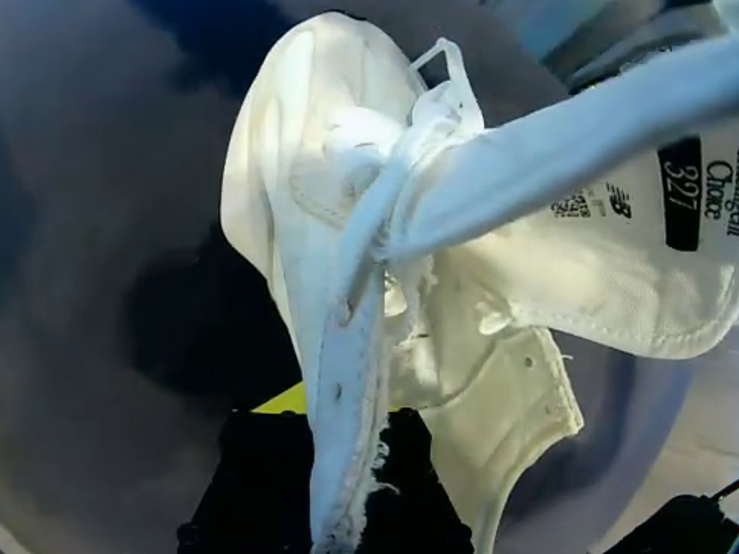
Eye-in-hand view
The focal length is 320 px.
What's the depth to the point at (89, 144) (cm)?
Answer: Approximately 17.0 cm
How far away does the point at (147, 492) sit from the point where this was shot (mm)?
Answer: Approximately 179 mm
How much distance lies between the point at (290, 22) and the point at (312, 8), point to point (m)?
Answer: Approximately 0.030 m
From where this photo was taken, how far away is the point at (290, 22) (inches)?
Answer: Approximately 8.5 in
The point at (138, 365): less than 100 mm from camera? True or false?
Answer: False
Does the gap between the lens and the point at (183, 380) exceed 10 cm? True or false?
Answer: True
